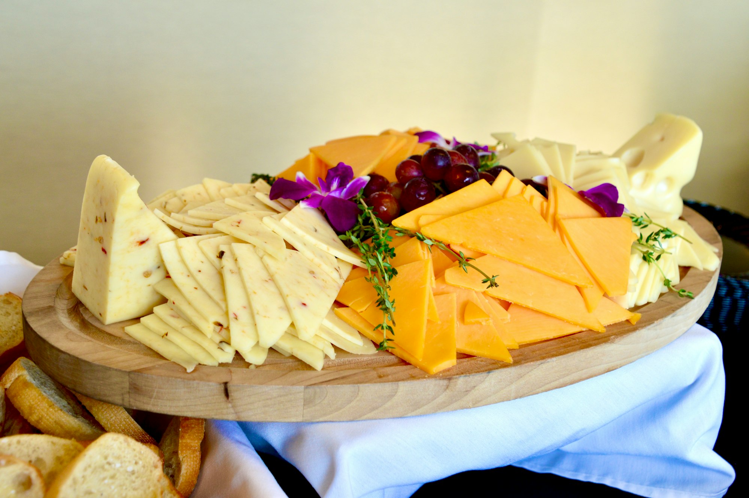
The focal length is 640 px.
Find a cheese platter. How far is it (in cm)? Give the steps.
Position in the image: (379, 277)
Opposite edges: (28, 319), (715, 240)
Apparent size = √((715 − 28)² + (319 − 240)²) = 692 px
Physical size ≈ 44.7 cm
Distance = focal length × physical size / apparent size = 640 × 44.7 / 692 = 41.3 cm
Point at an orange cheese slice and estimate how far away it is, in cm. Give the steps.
Position in the image: (511, 237)
Opposite edges: (426, 225), (591, 282)
Apparent size = √((591 − 426)² + (282 − 225)²) = 175 px
Physical size ≈ 11.8 cm
Distance = focal length × physical size / apparent size = 640 × 11.8 / 175 = 43.2 cm
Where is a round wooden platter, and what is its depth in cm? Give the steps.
Position in the image: (343, 375)
Opposite edges: (44, 370), (704, 307)
Apparent size = √((704 − 44)² + (370 − 307)²) = 663 px
Physical size ≈ 39.2 cm
Distance = focal length × physical size / apparent size = 640 × 39.2 / 663 = 37.8 cm
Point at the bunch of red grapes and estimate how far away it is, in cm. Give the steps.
Position in the image: (425, 179)
Opposite edges: (365, 200), (508, 167)
Apparent size = √((508 − 365)² + (200 − 167)²) = 147 px
Physical size ≈ 11.0 cm
Distance = focal length × physical size / apparent size = 640 × 11.0 / 147 = 47.9 cm
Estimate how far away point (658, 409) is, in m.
0.475
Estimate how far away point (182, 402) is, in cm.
35.8
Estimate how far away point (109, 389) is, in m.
0.361
